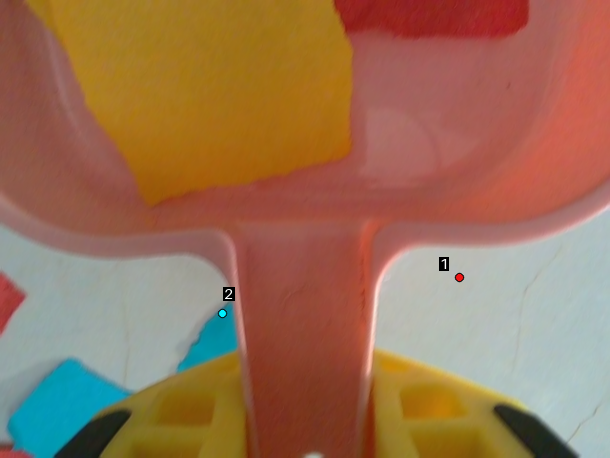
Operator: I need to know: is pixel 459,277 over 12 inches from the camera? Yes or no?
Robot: No.
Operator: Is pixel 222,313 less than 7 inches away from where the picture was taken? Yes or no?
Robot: Yes.
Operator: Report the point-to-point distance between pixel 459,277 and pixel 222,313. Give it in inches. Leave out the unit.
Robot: 3.3
